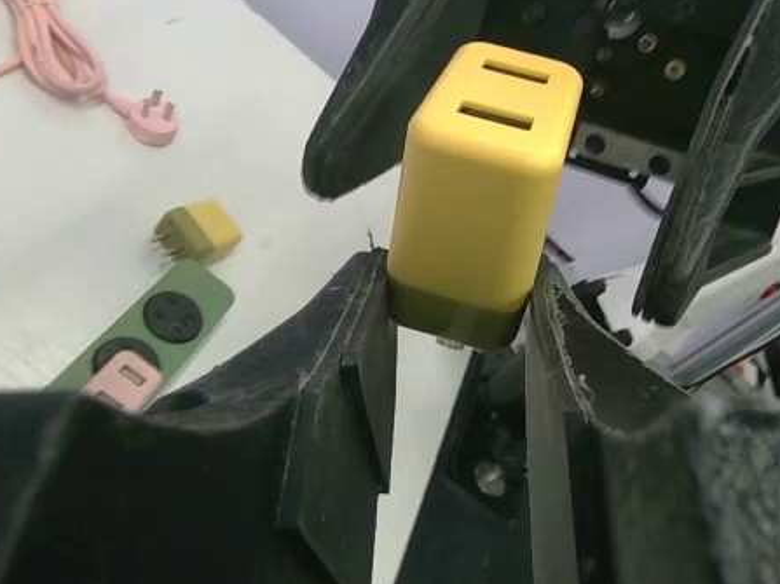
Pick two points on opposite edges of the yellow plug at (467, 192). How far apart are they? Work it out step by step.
True size ≈ 2.6 cm
Edge pixels: (400, 175), (550, 214)
Apparent size = √((550 - 400)² + (214 - 175)²) = 155 px
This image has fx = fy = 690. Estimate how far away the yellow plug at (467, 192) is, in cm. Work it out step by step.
Depth = focal length × true size / apparent size = 690 × 2.6 / 155 = 11.6 cm
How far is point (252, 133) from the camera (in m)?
0.626
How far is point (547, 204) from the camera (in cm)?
11.3
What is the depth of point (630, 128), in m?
0.202
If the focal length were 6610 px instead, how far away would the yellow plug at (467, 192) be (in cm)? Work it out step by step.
Depth = focal length × true size / apparent size = 6610 × 2.6 / 155 = 110.9 cm
